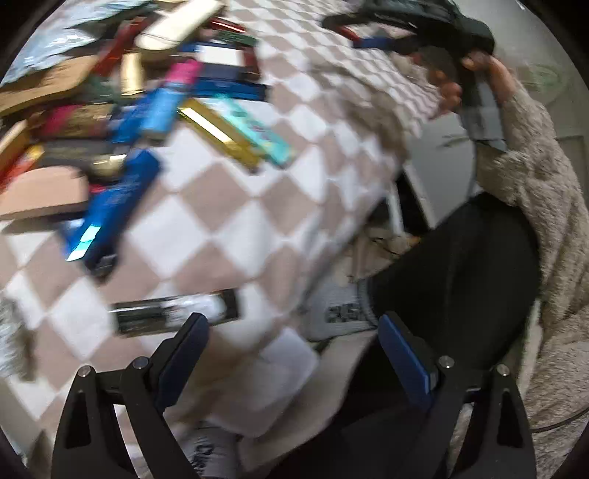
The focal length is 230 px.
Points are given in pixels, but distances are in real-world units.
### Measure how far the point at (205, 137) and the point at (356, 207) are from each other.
Approx. 15.8 centimeters.

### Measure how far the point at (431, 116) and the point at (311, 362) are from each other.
Approx. 56.7 centimeters.

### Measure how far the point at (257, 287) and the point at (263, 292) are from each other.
Approx. 0.6 centimeters.

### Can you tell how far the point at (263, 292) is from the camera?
Approx. 15.5 centimeters.

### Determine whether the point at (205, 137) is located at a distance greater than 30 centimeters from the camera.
No.

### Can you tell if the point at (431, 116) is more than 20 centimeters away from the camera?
Yes.

